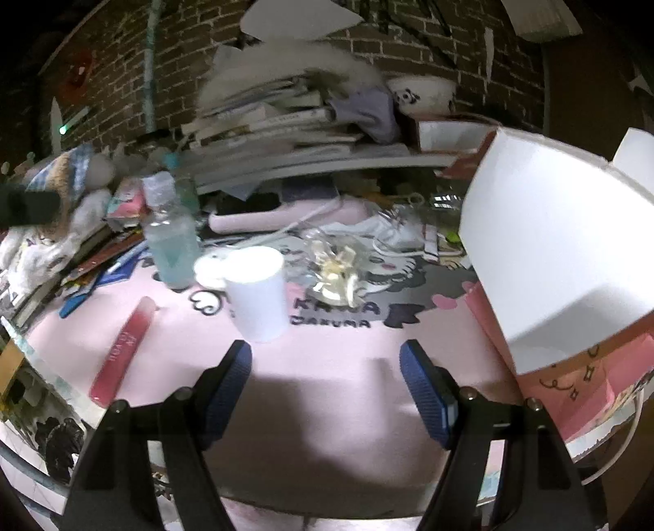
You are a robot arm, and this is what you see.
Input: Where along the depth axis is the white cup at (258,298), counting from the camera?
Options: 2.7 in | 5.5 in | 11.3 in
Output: 5.5 in
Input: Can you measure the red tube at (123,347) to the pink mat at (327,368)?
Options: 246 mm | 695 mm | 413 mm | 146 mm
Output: 146 mm
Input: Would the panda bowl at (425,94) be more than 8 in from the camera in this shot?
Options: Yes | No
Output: Yes
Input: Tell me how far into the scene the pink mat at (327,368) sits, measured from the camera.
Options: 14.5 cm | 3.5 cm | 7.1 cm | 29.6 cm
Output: 14.5 cm
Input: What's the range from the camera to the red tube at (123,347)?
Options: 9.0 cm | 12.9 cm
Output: 12.9 cm
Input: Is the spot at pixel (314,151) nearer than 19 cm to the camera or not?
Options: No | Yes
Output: No
